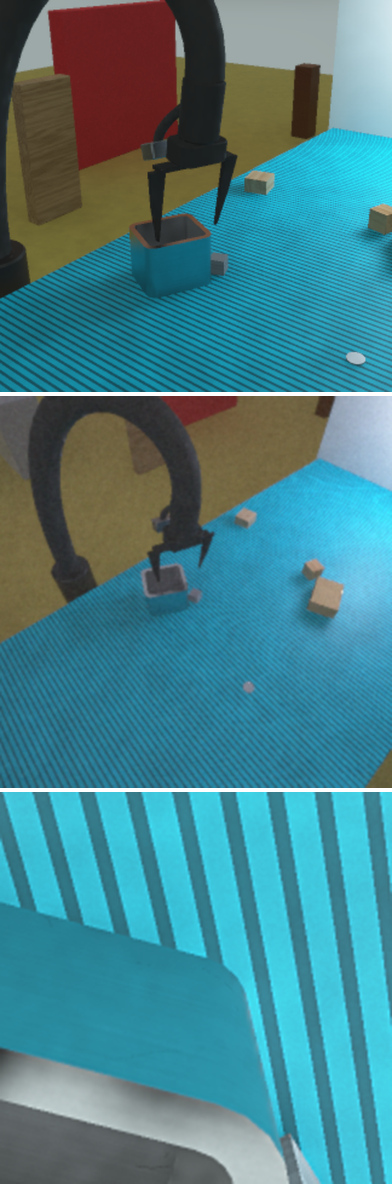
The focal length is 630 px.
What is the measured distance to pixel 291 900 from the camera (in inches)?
5.54

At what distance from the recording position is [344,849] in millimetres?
137

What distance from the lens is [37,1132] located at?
155mm

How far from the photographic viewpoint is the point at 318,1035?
150 mm

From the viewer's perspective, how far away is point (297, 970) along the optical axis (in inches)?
5.73

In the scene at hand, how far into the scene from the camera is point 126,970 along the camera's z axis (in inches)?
4.66
